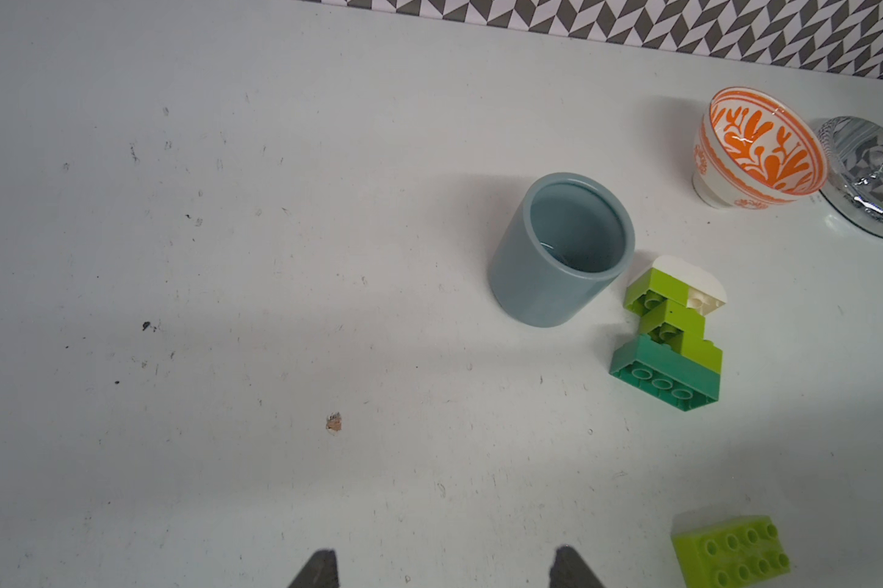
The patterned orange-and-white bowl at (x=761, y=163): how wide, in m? 0.113
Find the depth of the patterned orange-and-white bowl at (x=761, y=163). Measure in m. 0.395
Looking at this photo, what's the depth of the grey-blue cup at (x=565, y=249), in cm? 31.0
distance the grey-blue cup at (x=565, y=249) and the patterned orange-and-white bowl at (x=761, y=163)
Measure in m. 0.252
